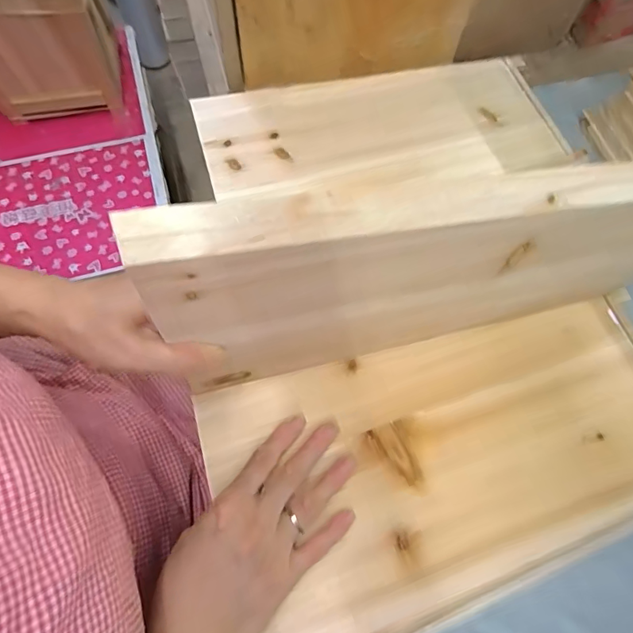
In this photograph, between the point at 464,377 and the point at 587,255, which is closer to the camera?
the point at 587,255

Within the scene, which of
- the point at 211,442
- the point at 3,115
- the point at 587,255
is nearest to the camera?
the point at 587,255

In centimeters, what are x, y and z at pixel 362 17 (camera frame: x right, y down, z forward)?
(5.4, -34.3, 49.4)

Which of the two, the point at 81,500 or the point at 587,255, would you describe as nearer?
the point at 81,500

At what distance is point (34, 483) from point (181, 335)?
10.8 centimetres

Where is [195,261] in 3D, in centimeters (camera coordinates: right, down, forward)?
(-5.9, -2.8, 22.5)

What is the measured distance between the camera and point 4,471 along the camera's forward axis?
0.224 m

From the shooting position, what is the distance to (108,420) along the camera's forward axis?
0.448m

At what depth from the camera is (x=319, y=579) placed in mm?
370

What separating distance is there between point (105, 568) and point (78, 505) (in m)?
0.036

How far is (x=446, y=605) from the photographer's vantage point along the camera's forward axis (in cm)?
36.9

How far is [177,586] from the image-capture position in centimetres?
33.3

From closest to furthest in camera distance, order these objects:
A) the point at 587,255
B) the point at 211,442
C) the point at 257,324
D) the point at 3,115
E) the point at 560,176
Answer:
the point at 560,176, the point at 257,324, the point at 587,255, the point at 211,442, the point at 3,115

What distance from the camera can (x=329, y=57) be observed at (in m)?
0.535

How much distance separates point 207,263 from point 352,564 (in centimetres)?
27.5

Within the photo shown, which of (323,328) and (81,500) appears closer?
(81,500)

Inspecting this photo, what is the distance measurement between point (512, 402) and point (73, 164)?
83.4cm

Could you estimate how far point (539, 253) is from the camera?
32.1 cm

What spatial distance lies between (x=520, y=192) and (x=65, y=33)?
2.616 ft

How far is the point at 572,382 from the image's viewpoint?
42.9 cm

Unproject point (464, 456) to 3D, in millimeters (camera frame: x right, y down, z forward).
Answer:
(129, 118, 399)

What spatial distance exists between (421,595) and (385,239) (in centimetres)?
28.4

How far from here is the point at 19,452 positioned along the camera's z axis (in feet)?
0.776
